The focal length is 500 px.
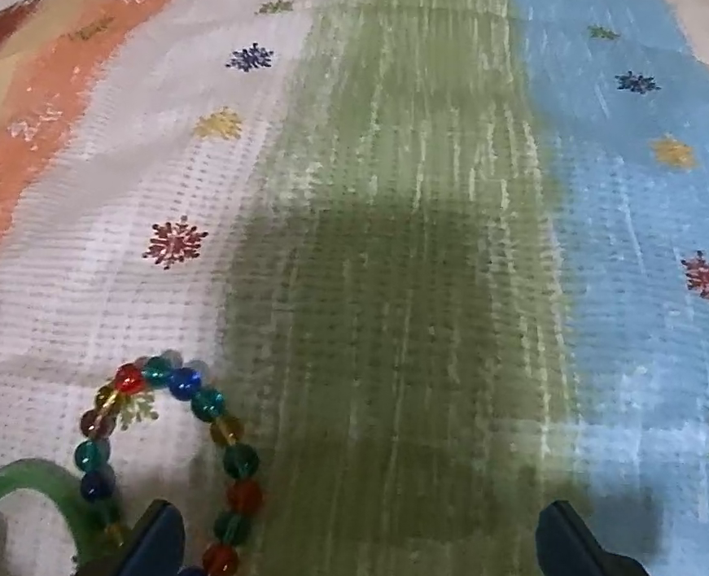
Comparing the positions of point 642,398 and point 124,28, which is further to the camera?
point 124,28

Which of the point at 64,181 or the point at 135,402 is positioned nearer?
the point at 135,402

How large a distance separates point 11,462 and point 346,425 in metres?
0.115

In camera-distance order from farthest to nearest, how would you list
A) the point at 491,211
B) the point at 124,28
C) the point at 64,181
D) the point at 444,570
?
the point at 124,28, the point at 64,181, the point at 491,211, the point at 444,570

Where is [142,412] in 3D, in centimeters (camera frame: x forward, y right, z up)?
(13.7, -6.4, -3.5)

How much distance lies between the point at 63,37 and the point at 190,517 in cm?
34.6

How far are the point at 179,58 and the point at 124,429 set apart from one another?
0.199m

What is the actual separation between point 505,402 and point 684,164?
139 millimetres

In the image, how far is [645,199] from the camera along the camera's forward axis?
0.546 ft

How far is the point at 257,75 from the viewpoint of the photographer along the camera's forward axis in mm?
222

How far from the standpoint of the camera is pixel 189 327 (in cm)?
15.1

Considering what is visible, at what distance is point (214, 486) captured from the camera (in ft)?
0.408

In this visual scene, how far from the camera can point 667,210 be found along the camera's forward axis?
164 millimetres

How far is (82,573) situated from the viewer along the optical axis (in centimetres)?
7.4

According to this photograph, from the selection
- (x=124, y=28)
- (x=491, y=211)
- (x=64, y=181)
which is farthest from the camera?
(x=124, y=28)

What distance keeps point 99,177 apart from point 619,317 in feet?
0.683

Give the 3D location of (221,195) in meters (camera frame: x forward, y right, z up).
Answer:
(0.180, -0.049, 0.035)

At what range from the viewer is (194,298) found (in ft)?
0.515

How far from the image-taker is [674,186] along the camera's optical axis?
0.557ft

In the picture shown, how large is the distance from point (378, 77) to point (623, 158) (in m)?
0.110

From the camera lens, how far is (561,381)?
0.133 meters

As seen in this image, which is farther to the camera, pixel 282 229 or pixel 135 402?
pixel 282 229

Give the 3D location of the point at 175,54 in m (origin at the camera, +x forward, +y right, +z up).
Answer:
(0.243, -0.097, 0.133)
